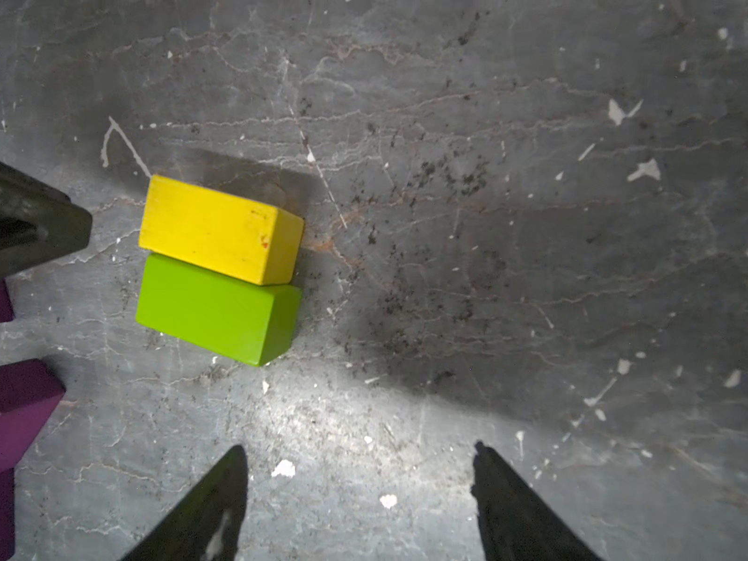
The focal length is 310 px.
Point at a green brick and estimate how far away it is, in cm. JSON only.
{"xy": [231, 316], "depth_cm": 12.4}
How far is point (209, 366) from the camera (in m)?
0.159
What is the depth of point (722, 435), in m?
0.120
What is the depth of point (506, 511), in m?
0.073
